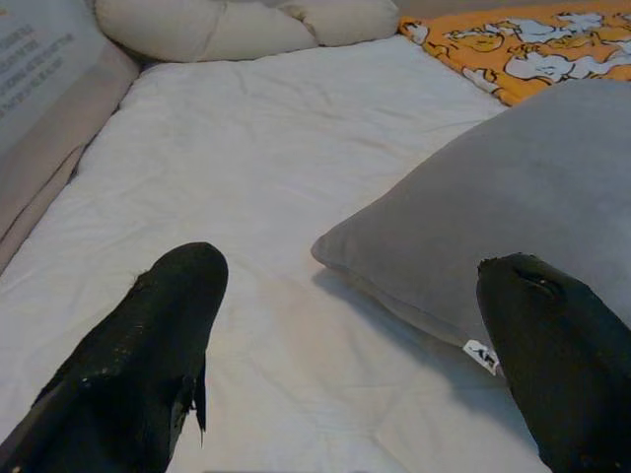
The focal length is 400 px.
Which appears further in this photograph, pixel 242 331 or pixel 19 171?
pixel 19 171

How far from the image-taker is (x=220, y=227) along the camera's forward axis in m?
0.48

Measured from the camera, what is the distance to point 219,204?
1.694ft

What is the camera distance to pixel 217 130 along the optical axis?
68.7cm

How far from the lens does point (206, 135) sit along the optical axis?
0.68 meters

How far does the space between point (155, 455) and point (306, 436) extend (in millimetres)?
243

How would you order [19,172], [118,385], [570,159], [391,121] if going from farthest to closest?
1. [391,121]
2. [19,172]
3. [570,159]
4. [118,385]

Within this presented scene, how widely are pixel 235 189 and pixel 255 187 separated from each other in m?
0.03

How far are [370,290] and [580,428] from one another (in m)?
0.26

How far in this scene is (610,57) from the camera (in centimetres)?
81.3

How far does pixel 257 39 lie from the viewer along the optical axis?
970 millimetres

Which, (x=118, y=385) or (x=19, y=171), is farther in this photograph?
(x=19, y=171)

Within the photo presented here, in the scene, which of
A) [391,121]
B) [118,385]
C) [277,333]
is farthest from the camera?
[391,121]

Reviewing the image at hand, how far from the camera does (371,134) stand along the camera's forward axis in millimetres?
644

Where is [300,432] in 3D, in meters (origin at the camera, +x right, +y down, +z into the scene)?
(-0.013, 0.138, 0.289)

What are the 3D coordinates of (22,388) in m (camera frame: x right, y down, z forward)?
(-0.236, 0.119, 0.323)

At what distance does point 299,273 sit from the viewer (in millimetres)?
411

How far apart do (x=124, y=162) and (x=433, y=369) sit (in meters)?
0.54

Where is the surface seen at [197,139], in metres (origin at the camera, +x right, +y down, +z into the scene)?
(-0.199, -0.166, 0.667)

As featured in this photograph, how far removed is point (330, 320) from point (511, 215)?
17.8 centimetres

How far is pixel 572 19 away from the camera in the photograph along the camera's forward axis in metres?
1.03

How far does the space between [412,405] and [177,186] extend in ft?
1.36

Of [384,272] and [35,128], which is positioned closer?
[384,272]
